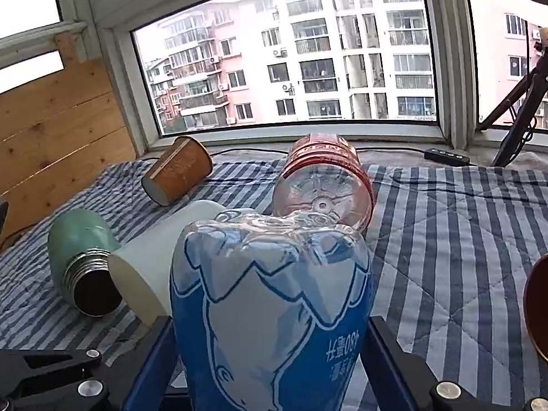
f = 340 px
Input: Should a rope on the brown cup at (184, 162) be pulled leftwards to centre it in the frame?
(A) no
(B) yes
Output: (A)
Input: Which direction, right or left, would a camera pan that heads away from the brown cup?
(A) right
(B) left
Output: (A)
